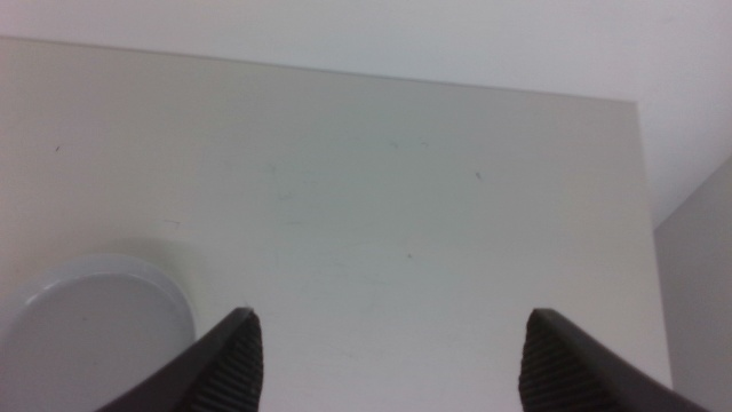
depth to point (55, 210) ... 20.2 inches
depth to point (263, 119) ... 22.5 inches
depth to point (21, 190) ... 20.6 inches
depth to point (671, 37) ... 19.8 inches
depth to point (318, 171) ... 21.1 inches
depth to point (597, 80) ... 22.3 inches
